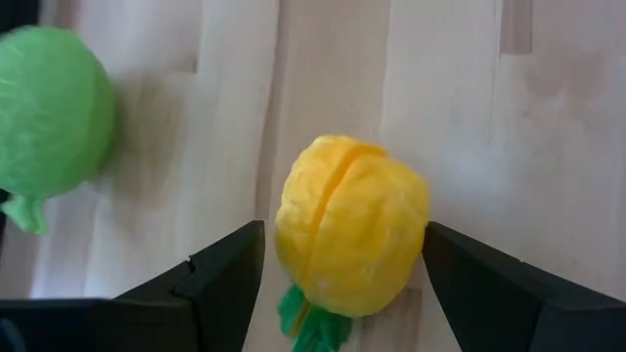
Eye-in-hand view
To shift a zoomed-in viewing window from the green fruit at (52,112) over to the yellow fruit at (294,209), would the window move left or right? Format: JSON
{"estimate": "right"}
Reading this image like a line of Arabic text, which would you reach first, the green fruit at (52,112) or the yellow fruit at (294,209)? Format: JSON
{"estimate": "the yellow fruit"}
